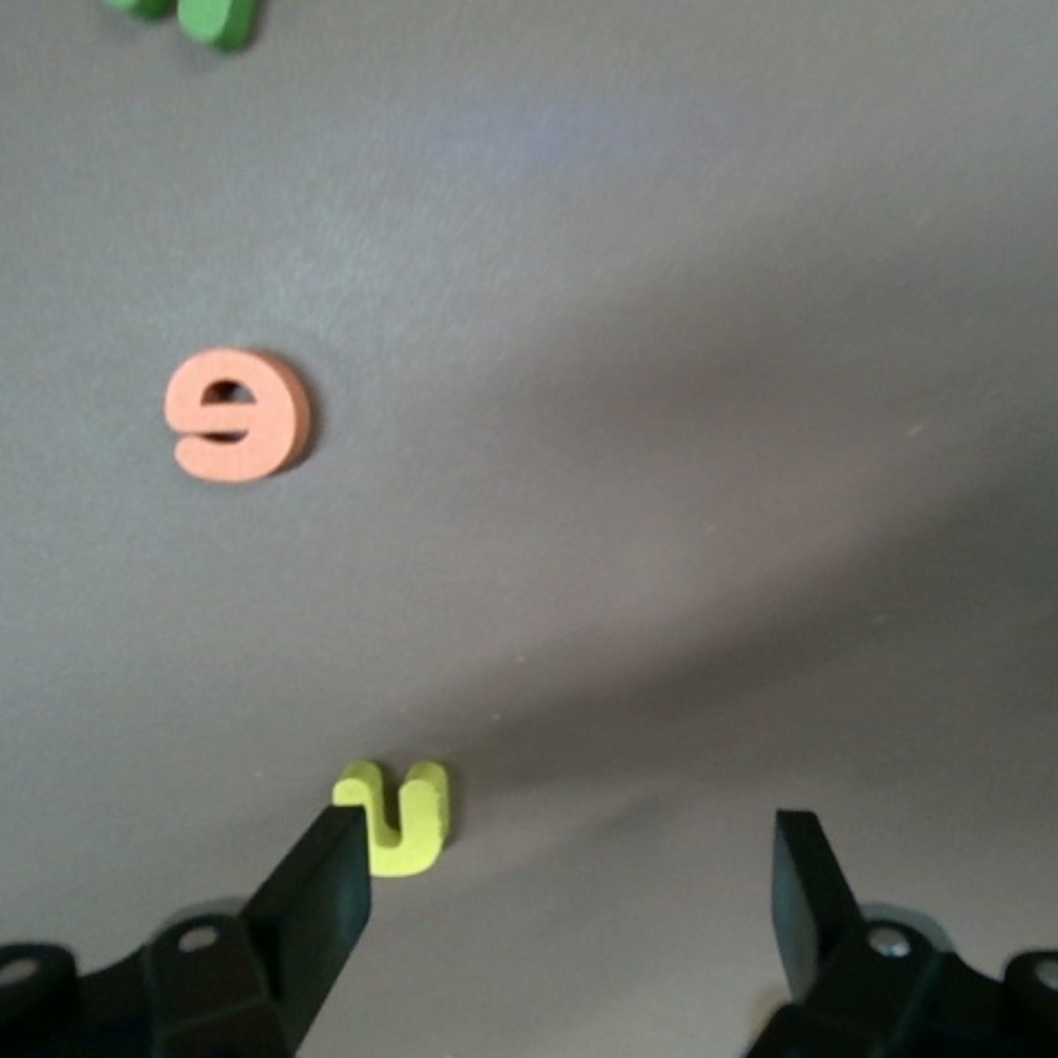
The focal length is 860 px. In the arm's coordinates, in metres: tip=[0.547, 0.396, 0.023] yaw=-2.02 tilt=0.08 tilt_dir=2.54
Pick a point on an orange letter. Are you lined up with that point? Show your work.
Orange letter: pixel (234, 441)
Spot straight below the gripper: (586, 774)
Error right in the picture: about -0.069 m
Error up in the picture: about 0.076 m
Picture right, in the arm's axes = (cos(yaw), sin(yaw)) = (cos(-2.02), sin(-2.02)) = (-0.434, -0.901)
Picture up, in the arm's axes = (-sin(yaw), cos(yaw)) = (0.901, -0.434)
Move = error right * picture right + error up * picture up = -0.069 * (-0.434, -0.901) + 0.076 * (0.901, -0.434) = (0.098, 0.029) m
Target = tip + move = (0.547, 0.396) + (0.098, 0.029) = (0.645, 0.425) m
Distance to move = sqrt(0.098^2 + 0.029^2) = 0.102 m
Lined up (within 0.02 m)? 0.102 >= 0.02, so no
